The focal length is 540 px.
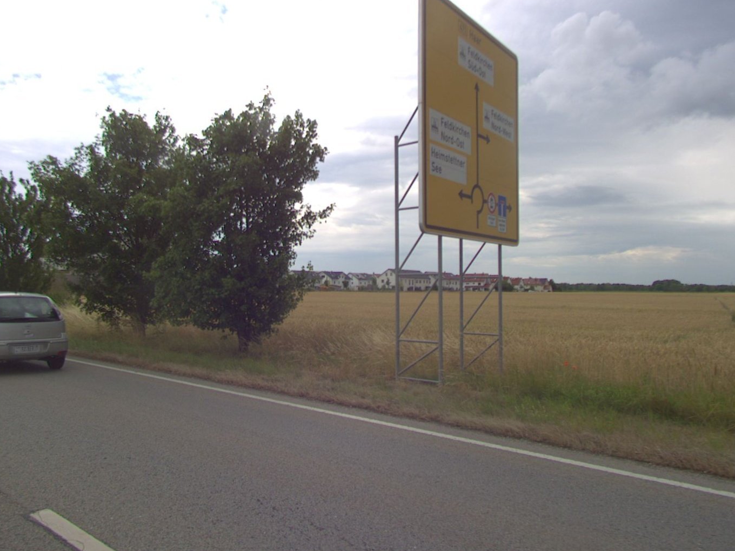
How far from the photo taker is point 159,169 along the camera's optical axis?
14.1 metres

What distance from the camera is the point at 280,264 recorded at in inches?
448

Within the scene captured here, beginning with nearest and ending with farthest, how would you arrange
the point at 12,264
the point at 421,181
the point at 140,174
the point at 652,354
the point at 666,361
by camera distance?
the point at 421,181, the point at 666,361, the point at 652,354, the point at 140,174, the point at 12,264

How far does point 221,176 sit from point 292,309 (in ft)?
10.7

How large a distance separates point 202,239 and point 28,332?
13.9 ft

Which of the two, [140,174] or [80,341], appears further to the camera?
[140,174]

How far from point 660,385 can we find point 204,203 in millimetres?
8651

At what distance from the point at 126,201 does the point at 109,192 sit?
1722 millimetres

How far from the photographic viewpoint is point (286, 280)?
491 inches

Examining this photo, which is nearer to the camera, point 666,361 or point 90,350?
point 90,350

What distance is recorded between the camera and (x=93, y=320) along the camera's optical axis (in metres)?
8.46

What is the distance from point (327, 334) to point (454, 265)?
22.1ft

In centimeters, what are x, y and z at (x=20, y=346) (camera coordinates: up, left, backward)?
(-100, 504, -738)

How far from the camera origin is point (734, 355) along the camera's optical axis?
10.2 m

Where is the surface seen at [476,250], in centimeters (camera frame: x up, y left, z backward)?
(44, -198, -1013)

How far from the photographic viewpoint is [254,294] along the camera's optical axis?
11841 mm

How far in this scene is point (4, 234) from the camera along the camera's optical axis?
2010 centimetres

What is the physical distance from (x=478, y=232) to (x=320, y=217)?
482 cm

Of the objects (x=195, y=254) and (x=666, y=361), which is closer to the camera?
(x=666, y=361)

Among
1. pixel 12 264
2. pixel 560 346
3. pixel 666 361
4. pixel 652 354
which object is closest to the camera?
pixel 666 361

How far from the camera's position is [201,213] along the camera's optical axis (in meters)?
11.0

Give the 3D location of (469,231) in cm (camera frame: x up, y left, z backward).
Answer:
(67, -158, -869)

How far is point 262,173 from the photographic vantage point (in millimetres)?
12160
